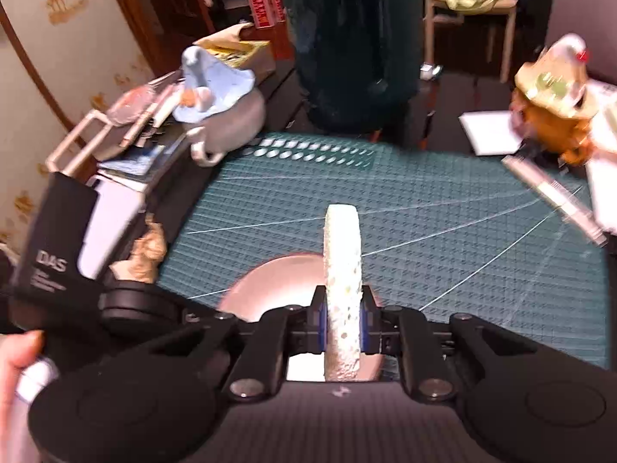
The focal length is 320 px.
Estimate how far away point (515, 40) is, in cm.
126.4
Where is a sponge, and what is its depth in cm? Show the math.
Pixel: (342, 282)
Edges: (325, 292), (362, 292)
Apparent span = 362 - 325 = 37 px
Real span ≈ 1.4 cm
Depth = focal length · real span / apparent span = 320 · 1.4 / 37 = 12.1 cm
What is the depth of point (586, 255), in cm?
24.2
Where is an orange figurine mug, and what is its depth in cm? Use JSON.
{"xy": [556, 106], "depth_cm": 26.3}
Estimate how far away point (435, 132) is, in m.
0.36
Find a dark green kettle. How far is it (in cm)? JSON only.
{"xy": [353, 37], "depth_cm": 27.8}
